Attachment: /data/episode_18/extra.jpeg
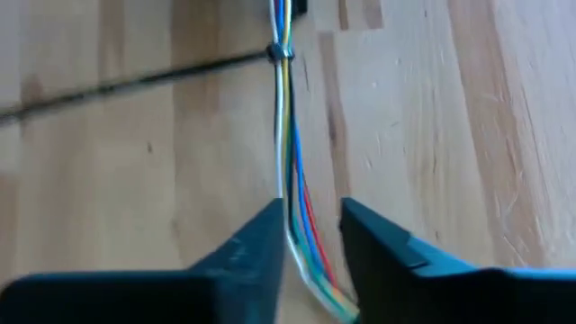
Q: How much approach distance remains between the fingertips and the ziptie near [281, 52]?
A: Around 0.094 m forward.
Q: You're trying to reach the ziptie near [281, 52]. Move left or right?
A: Looks like left.
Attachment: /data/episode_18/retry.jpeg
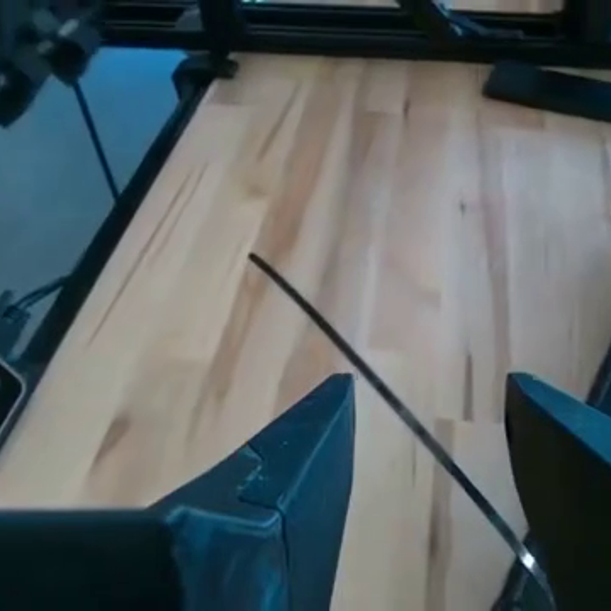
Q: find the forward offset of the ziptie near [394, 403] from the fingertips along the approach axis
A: Approx. 0.176 m.
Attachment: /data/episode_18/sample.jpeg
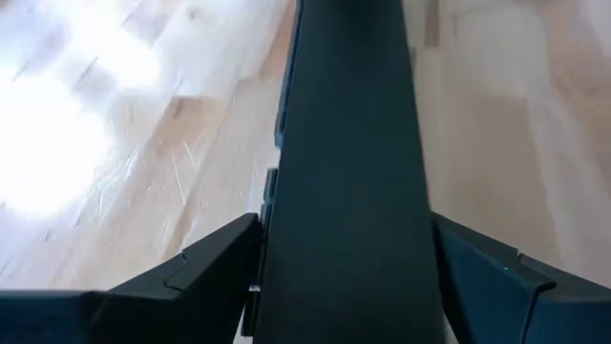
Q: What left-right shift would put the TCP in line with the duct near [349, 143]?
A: Should be 0.004 m right.
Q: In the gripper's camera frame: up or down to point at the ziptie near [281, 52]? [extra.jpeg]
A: Up, toward the ziptie near [281, 52].
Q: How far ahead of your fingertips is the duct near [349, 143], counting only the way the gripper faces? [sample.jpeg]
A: Approx. 0.007 m.
